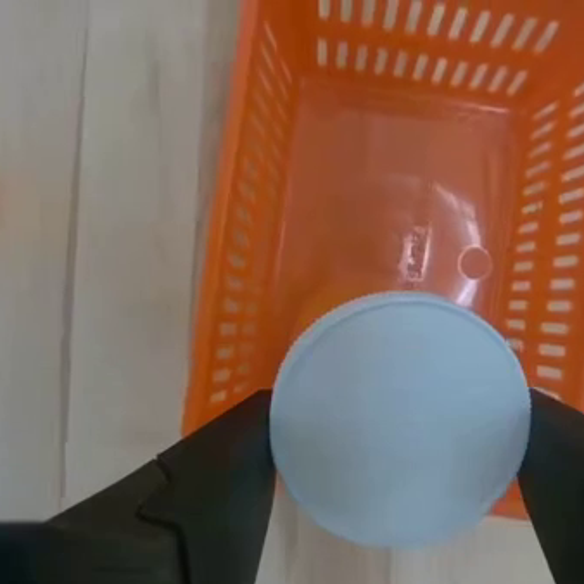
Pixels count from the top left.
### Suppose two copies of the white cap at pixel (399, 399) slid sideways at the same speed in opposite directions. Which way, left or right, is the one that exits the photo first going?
right

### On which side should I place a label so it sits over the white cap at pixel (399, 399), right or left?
right

